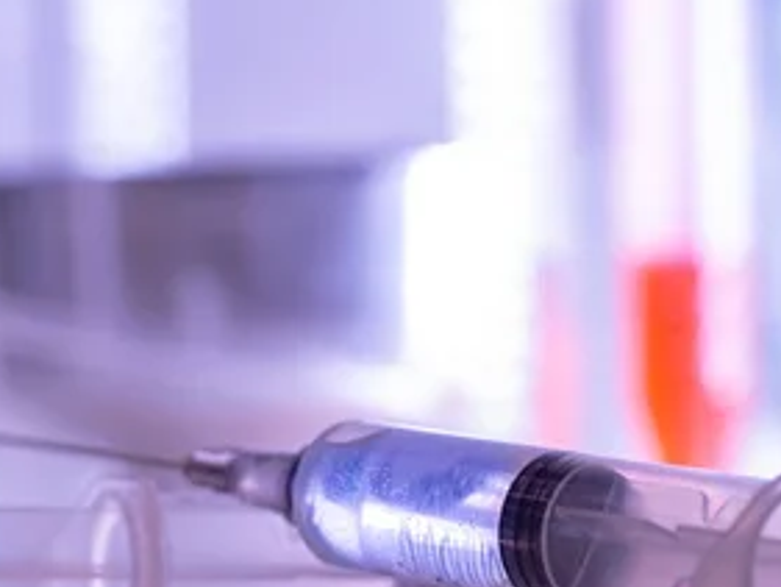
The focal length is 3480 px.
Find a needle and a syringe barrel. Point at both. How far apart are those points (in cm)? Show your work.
Needle: at (81, 449), depth ≈ 34.1 cm
Syringe barrel: at (510, 518), depth ≈ 28.8 cm
Difference across the image ≈ 3.5 cm
Depth difference = 34.1 - 28.8 = 5.3 cm
Total distance = √(difference across the image² + depth difference²) = √(3.5² + 5.3²) = 6.4 cm
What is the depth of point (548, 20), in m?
0.49
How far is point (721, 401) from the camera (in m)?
0.44
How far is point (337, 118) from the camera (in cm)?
50.2
